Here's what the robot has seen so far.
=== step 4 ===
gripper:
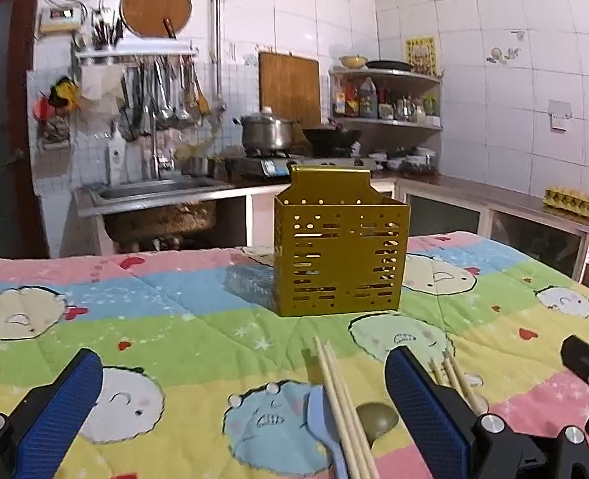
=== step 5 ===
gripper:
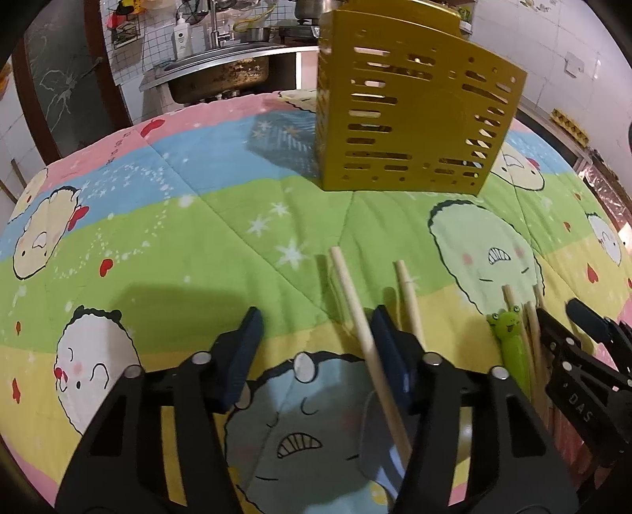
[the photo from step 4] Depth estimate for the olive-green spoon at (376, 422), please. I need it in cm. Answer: 23.5 cm.
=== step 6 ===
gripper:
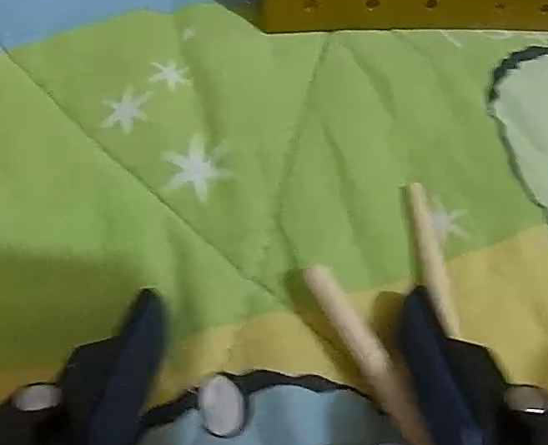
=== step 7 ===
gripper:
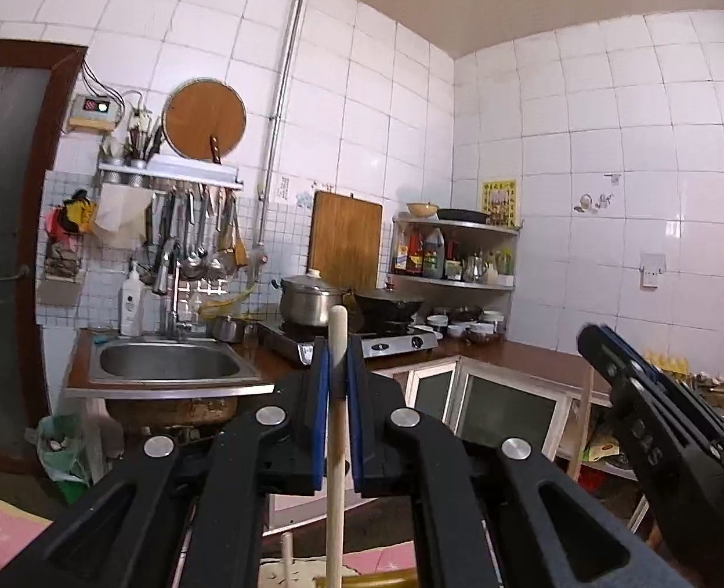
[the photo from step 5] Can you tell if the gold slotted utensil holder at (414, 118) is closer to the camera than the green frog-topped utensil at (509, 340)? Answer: No.
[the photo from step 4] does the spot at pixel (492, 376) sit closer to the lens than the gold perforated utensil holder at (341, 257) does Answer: Yes.
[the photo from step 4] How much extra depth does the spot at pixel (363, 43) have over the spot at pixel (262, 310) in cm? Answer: 182.2 cm.
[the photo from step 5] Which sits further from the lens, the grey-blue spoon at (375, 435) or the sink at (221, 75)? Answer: The sink.
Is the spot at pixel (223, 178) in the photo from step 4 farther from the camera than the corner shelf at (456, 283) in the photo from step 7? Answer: No.
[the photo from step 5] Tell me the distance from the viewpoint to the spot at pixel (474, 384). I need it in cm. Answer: 6.3 cm.
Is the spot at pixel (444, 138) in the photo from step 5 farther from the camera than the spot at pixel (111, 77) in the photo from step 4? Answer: No.
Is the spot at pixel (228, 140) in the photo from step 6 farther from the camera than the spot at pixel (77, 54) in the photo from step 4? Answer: No.
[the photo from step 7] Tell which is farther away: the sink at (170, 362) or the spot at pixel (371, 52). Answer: The spot at pixel (371, 52).
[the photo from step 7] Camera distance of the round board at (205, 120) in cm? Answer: 125.4 cm.
